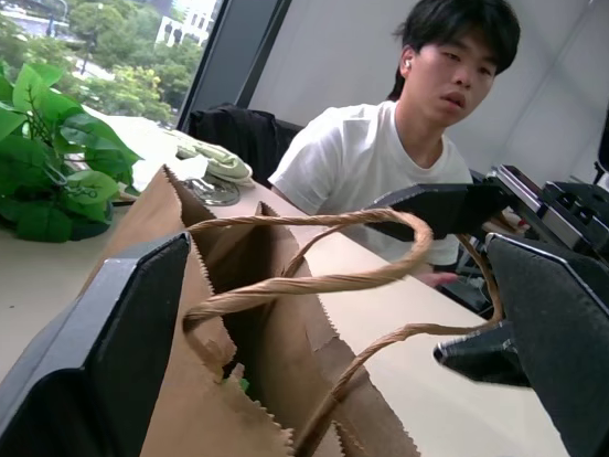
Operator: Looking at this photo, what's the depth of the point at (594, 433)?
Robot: 2.7 in
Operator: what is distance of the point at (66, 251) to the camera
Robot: 15.8 in
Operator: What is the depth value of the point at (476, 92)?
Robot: 31.6 in
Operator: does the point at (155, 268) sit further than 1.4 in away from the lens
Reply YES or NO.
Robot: YES
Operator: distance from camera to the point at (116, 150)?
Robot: 16.6 in
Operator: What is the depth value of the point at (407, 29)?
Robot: 32.3 in
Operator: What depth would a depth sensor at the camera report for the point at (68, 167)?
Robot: 15.7 in
